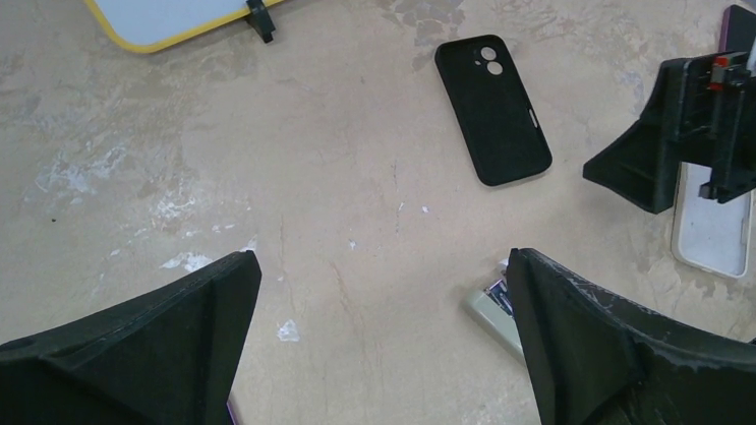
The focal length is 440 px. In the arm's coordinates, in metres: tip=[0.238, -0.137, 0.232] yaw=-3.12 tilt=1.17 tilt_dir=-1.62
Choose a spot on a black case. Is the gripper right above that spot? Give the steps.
Black case: at (507, 144)
Spot straight below the gripper: (352, 303)
Error right in the picture: about 0.140 m
Error up in the picture: about 0.148 m
Picture right, in the arm's axes = (cos(yaw), sin(yaw)) = (cos(-3.12), sin(-3.12)) = (-1.000, -0.022)
Picture up, in the arm's axes = (-sin(yaw), cos(yaw)) = (0.022, -1.000)
Move = error right * picture right + error up * picture up = 0.140 * (-1.000, -0.022) + 0.148 * (0.022, -1.000) = (-0.137, -0.151) m
Target = tip + move = (0.238, -0.137) + (-0.137, -0.151) = (0.101, -0.288) m
Distance to move = sqrt((-0.137)^2 + (-0.151)^2) = 0.204 m
Lined up (within 0.02 m)? 0.204 >= 0.02, so no
